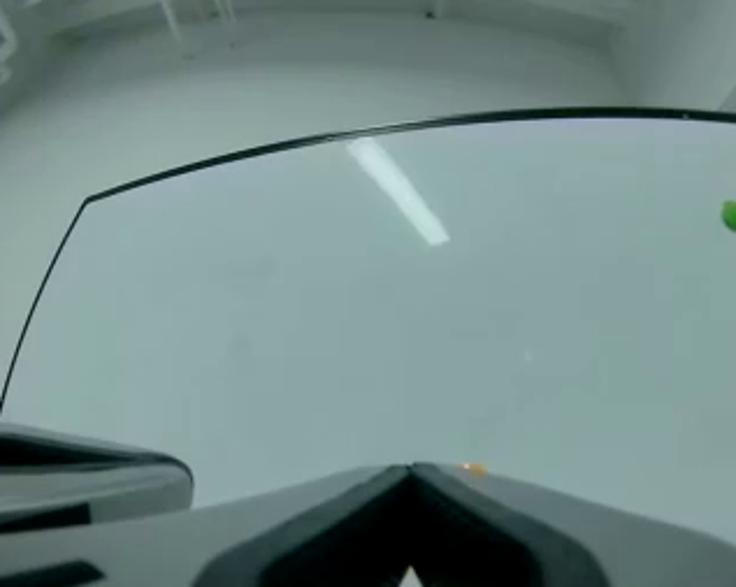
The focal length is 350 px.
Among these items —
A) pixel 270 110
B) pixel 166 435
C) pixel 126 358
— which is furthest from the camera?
pixel 270 110

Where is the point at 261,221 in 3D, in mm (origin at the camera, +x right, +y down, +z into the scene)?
(-132, -88, 424)

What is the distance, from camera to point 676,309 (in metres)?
0.226

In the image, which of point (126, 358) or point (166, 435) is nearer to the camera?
point (166, 435)

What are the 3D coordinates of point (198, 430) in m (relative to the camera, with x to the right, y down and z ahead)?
(-0.171, 0.136, 0.328)

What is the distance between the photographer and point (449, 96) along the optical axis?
54.14 inches

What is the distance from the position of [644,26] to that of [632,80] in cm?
29.9

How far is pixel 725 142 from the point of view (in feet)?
0.852

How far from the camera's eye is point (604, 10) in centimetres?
127.3

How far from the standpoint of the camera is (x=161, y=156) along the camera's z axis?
51.05 inches

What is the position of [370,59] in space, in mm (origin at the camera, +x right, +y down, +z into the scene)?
(-14, -1132, 1505)

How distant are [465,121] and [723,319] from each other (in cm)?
34.6

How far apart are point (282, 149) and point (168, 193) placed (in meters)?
0.216

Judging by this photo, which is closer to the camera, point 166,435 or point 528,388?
point 528,388

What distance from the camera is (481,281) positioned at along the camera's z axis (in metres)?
0.298

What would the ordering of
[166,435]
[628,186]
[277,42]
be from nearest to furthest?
1. [628,186]
2. [166,435]
3. [277,42]

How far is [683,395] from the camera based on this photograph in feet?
0.654

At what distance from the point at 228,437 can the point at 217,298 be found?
0.513 ft

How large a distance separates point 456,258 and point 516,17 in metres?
2.181

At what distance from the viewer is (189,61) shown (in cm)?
157.7

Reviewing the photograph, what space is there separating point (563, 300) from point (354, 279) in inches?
7.65

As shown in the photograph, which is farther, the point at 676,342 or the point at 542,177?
the point at 542,177

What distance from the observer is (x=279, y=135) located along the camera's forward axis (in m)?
1.298
